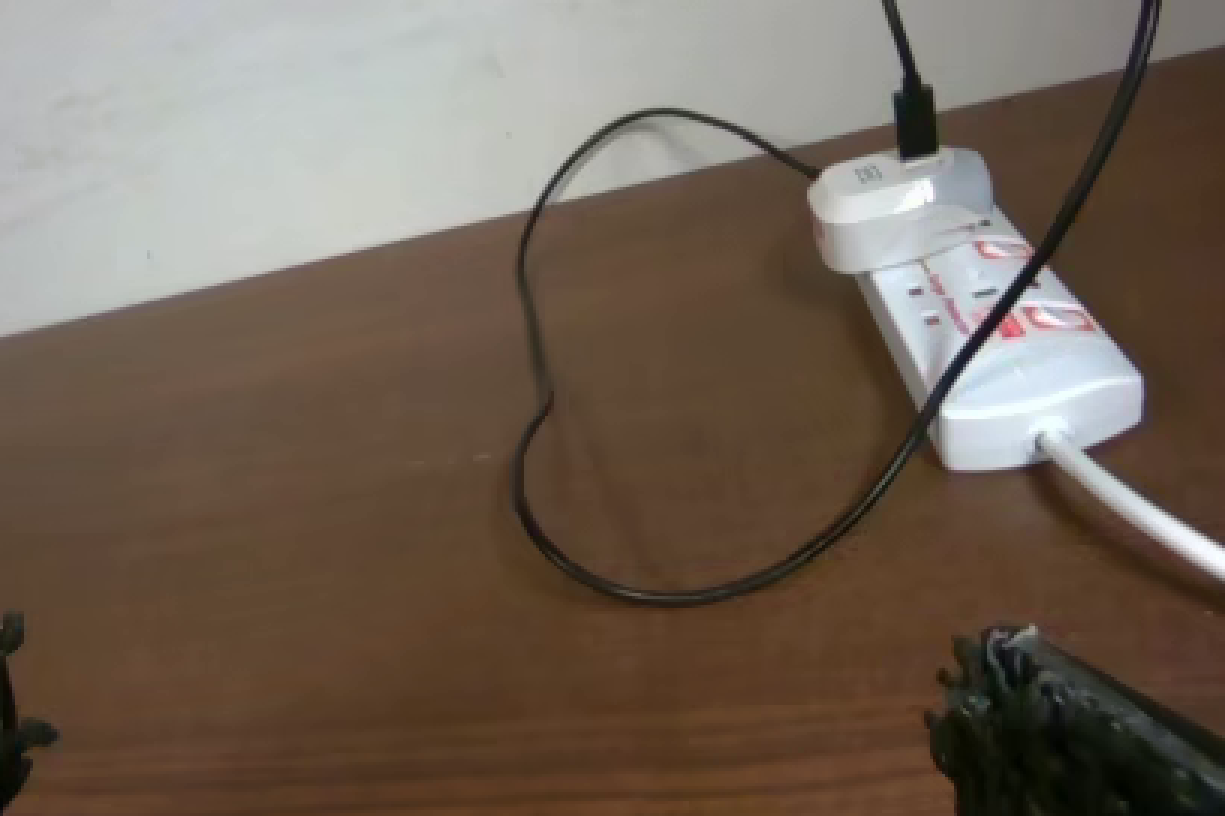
Before I do anything, I need to know how wide the plug located at [901, 209] is. (Unit: cm) Leave out the unit.
=> 4.6
Tell me how long the plug located at [901, 209] is, end to end. (Unit: cm) Leave out the unit.
=> 6.9
